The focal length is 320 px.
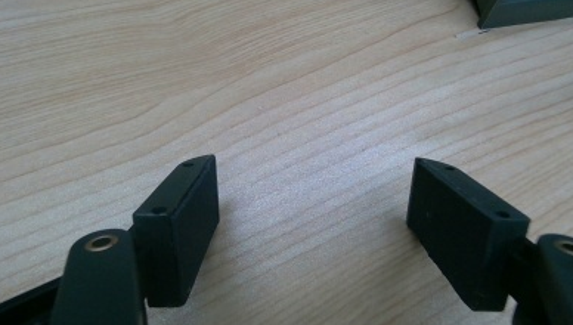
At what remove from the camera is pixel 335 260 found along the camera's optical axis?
10.5cm

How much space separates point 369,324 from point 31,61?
0.177 meters

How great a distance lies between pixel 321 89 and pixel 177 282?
9.9 centimetres

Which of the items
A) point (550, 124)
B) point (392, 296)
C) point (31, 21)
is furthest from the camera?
point (31, 21)

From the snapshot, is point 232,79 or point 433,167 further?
point 232,79

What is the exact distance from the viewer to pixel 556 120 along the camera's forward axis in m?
0.132

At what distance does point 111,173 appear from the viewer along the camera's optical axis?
0.119m

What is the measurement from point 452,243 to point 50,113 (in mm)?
153

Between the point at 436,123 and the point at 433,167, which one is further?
the point at 436,123

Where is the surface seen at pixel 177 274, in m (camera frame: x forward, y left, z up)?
(0.067, 0.023, -0.023)

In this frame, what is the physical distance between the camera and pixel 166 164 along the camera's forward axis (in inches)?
4.75

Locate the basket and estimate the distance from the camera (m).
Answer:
(532, 2), 0.151 m

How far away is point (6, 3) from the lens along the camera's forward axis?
163mm

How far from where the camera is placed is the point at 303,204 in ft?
0.376

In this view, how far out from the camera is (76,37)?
152 mm

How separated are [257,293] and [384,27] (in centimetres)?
13.6

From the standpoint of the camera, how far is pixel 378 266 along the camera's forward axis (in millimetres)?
105

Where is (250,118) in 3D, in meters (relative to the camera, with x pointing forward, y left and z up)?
(0.131, 0.015, 0.018)
